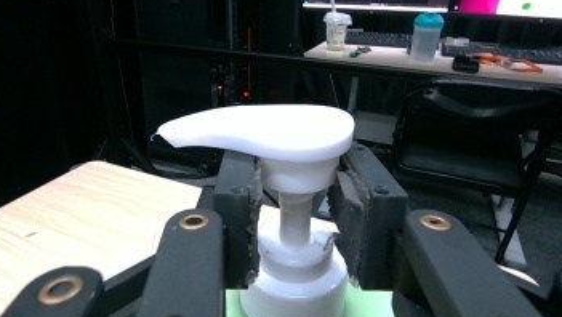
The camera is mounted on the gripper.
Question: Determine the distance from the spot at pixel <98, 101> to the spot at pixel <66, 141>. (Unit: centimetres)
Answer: ~24.1 cm.

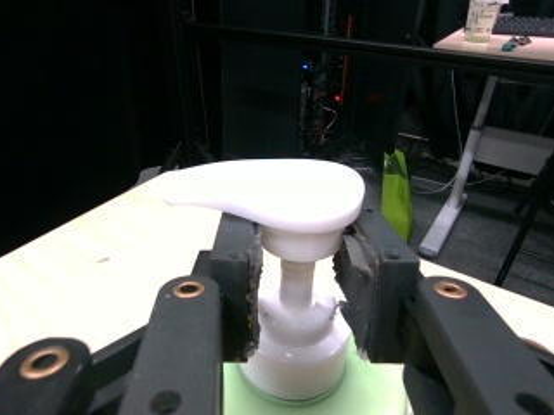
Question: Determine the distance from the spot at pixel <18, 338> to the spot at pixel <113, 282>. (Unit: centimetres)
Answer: ~10.2 cm.

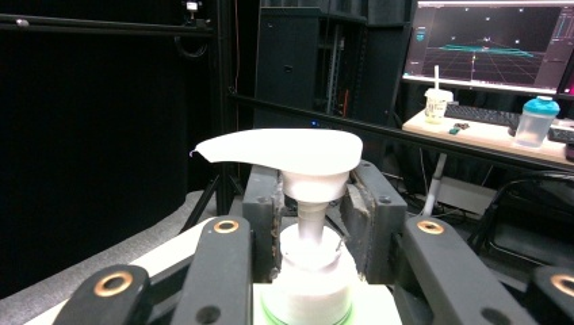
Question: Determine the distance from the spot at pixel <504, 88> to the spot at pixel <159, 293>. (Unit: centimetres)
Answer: ~156.3 cm.

